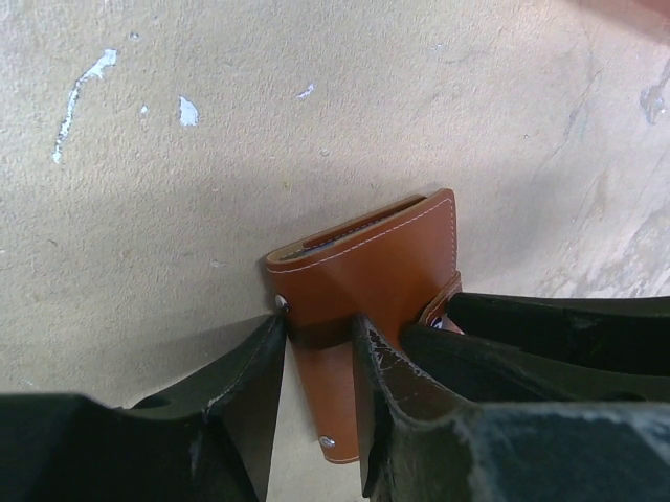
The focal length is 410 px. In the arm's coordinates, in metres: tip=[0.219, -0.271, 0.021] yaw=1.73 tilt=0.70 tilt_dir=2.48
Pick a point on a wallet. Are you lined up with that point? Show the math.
Wallet: at (382, 266)
Going straight down, the gripper lands at: (317, 322)
Offset right in the image: about 0.024 m
Offset up in the image: about 0.019 m
Image right, in the arm's axes = (cos(yaw), sin(yaw)) = (cos(1.73), sin(1.73)) = (-0.159, 0.987)
Image up, in the arm's axes = (-sin(yaw), cos(yaw)) = (-0.987, -0.159)
Move = offset right * image right + offset up * image up = 0.024 * (-0.159, 0.987) + 0.019 * (-0.987, -0.159) = (-0.023, 0.021) m
Goal = tip + move = (0.219, -0.271) + (-0.023, 0.021) = (0.196, -0.250) m
Distance to move = sqrt((-0.023)^2 + 0.021^2) = 0.031 m
Lined up (within 0.02 m)? 0.031 >= 0.02, so no
